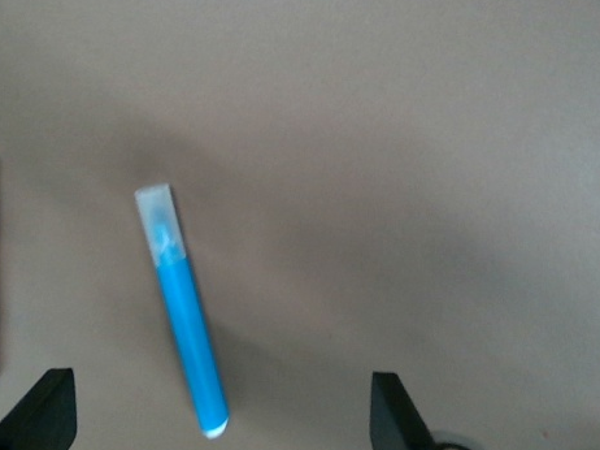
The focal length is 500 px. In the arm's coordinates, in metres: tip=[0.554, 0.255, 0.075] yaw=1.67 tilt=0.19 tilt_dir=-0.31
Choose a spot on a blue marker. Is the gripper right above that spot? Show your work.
Blue marker: pixel (156, 206)
Going straight down, the gripper lands at: (249, 278)
Offset right in the image ≈ -0.042 m
Offset up in the image ≈ 0.037 m
Image right, in the arm's axes = (cos(yaw), sin(yaw)) = (cos(1.67), sin(1.67)) = (-0.099, 0.995)
Image up, in the arm's axes = (-sin(yaw), cos(yaw)) = (-0.995, -0.099)
Move = offset right · image right + offset up · image up = -0.042 · (-0.099, 0.995) + 0.037 · (-0.995, -0.099) = (-0.033, -0.045) m
Goal = tip + move = (0.554, 0.255) + (-0.033, -0.045) = (0.521, 0.210) m
Length of the move = √((-0.033)² + (-0.045)²) = 0.056 m
Lined up (within 0.02 m)? 0.056 ≥ 0.02, so no
